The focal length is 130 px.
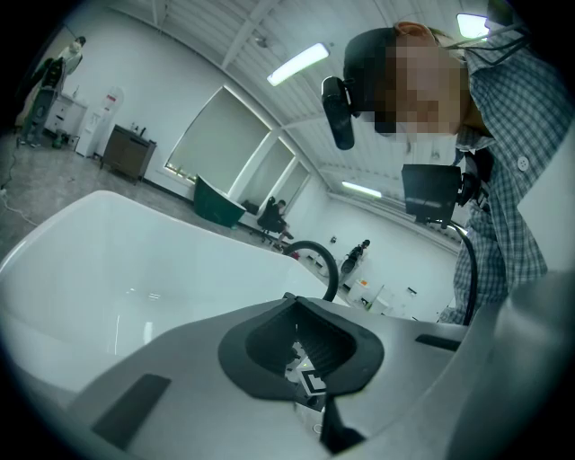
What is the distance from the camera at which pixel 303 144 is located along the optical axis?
11.573 feet

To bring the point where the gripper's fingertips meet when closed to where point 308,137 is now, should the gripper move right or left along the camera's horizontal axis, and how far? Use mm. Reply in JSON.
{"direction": "right", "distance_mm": 420}

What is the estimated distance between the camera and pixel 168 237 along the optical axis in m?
0.56

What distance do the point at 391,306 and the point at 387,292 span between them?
46.0cm

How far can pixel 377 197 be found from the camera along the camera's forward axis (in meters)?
3.86

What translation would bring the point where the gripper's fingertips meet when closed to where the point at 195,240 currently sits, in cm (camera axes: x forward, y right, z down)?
(56.0, -56.1, 0.8)

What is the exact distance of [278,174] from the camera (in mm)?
3936

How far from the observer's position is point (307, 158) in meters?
4.15

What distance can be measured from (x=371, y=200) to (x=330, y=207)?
1.64m

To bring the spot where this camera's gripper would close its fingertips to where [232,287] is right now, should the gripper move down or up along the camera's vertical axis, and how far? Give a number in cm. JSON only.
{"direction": "down", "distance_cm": 37.7}

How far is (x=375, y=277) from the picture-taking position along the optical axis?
12.135 feet

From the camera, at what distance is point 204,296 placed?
75.8 centimetres

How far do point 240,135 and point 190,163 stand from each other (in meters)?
1.38

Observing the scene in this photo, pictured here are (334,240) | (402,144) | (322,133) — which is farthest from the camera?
(334,240)

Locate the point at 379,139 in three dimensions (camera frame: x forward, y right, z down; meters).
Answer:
(2.047, 1.659, -1.725)

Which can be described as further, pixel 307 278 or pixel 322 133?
pixel 322 133

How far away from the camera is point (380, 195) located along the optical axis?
3181 millimetres

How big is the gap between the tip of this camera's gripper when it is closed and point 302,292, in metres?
1.27

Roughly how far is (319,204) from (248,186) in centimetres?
284.2

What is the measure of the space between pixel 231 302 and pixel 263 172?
3.49 metres

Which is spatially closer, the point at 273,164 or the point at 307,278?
the point at 307,278

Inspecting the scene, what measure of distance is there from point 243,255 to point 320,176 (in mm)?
4540

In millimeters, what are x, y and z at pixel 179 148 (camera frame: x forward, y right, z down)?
(2200, -2509, -1791)

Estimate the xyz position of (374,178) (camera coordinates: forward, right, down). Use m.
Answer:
(3.065, 2.096, -1.325)

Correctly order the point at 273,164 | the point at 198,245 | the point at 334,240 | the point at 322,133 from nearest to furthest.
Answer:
the point at 198,245 < the point at 322,133 < the point at 273,164 < the point at 334,240

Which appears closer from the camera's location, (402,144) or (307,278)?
(307,278)

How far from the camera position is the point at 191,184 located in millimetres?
2610
